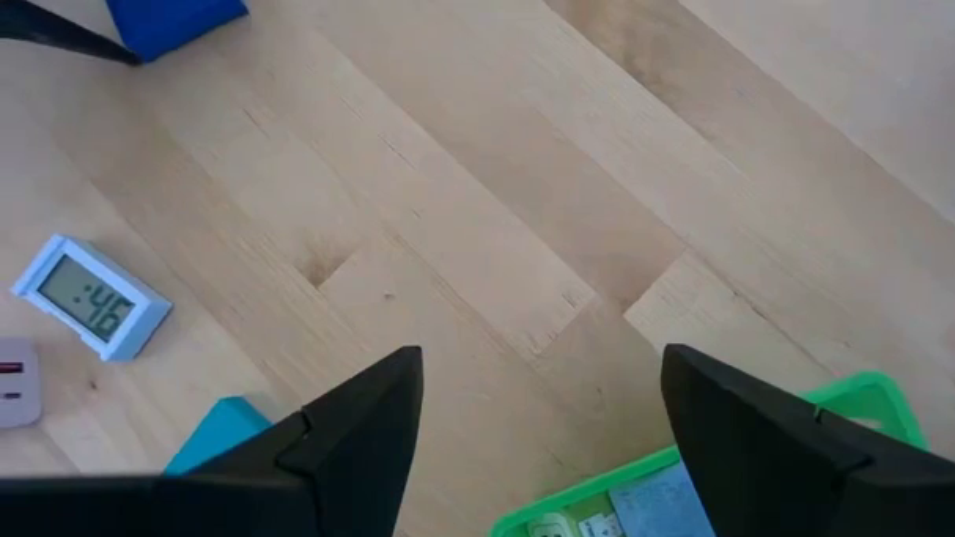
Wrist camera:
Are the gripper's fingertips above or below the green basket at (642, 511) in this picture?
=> In the picture, the gripper's fingertips are above the green basket at (642, 511).
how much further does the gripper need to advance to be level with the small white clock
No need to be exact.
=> About 13 cm, forward only.
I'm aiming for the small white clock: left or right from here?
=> From what I can see, left.
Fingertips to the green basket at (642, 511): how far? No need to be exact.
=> I estimate 10 cm.
